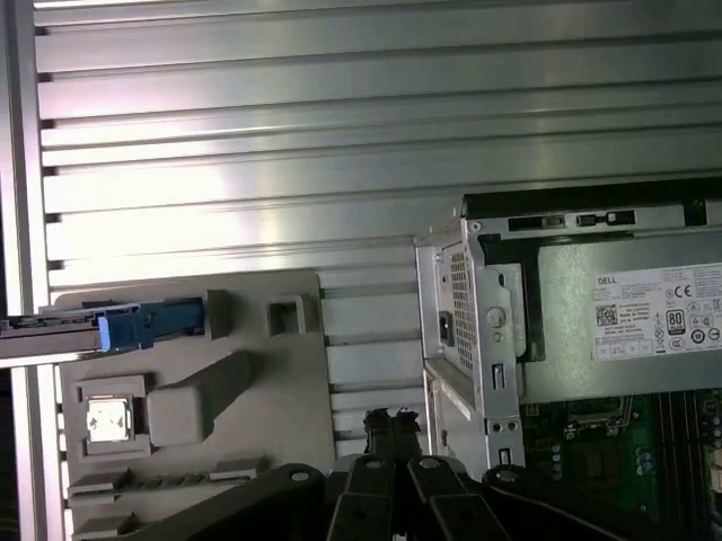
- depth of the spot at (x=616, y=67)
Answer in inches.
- 14.8 inches or so.
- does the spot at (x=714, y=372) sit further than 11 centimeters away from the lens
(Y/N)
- Y
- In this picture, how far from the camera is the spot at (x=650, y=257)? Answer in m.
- 0.216 meters from the camera.
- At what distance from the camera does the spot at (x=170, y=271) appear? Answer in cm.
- Around 36.8 centimeters.
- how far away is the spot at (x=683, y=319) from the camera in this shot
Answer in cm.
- I'd say 21.6 centimeters.
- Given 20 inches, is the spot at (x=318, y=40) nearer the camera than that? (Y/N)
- Y
